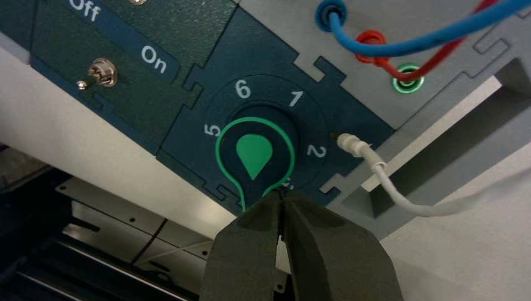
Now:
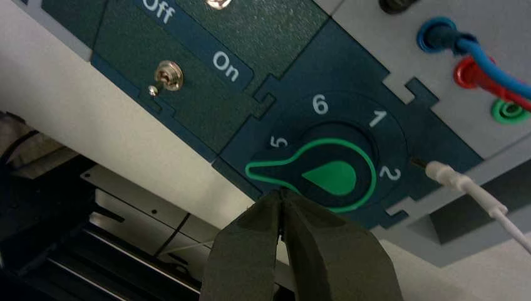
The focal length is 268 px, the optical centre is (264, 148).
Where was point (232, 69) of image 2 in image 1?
[160, 62]
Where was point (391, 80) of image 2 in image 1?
[301, 61]
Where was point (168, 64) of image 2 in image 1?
[101, 61]
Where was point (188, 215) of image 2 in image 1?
[165, 220]
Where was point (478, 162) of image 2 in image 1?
[390, 133]
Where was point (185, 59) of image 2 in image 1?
[116, 55]
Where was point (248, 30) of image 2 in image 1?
[169, 23]
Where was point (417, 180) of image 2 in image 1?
[342, 156]
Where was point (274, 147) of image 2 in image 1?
[209, 135]
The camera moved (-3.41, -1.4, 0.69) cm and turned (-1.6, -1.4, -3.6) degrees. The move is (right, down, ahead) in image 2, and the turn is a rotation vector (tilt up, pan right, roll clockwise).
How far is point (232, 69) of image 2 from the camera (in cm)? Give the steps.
Same point in image 1: (160, 62)
Lens distortion: small
Without the rotation = (160, 62) rotated by (1.6, 1.4, 3.6) degrees = (172, 48)
Disparity in x = 172 - 232 = -60 px
Pixels from centre = 172 - 264 = -92 px
Depth = (focal length * move right - pixels from centre * move ahead) / disparity = (268 * (-3.41) - (-92) * 0.69) / (-60) = (-913.88 - (-63.48)) / (-60) = -850.4 / (-60) = 14.2 cm
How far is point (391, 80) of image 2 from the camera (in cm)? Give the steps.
Same point in image 1: (301, 61)
Lens distortion: small
Without the rotation = (301, 61) rotated by (1.6, 1.4, 3.6) degrees = (314, 55)
Disparity in x = 314 - 391 = -77 px
Pixels from centre = 314 - 264 = 50 px
Depth = (focal length * move right - pixels from centre * move ahead) / disparity = (268 * (-3.41) - 50 * 0.69) / (-77) = (-913.88 - 34.5) / (-77) = -948.38 / (-77) = 12.3 cm
